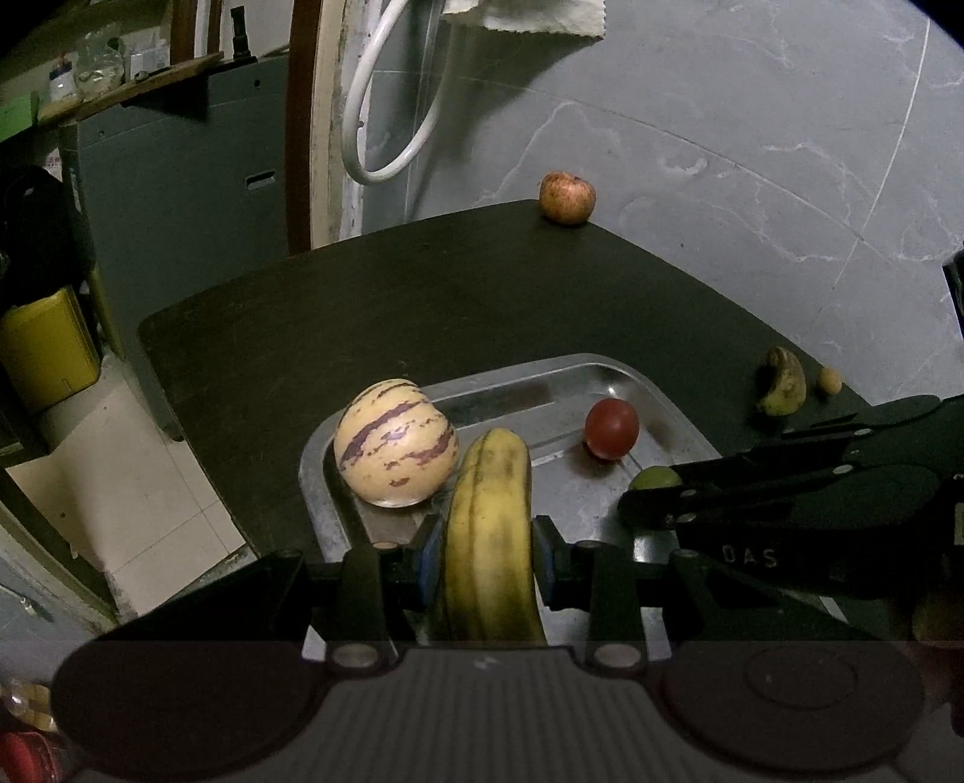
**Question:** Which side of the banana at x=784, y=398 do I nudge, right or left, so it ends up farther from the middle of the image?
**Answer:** Left

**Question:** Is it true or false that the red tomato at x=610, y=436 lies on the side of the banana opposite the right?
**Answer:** True

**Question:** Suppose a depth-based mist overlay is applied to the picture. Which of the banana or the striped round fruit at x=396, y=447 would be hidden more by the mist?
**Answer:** The banana

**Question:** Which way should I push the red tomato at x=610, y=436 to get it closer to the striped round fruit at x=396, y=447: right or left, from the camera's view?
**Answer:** Left

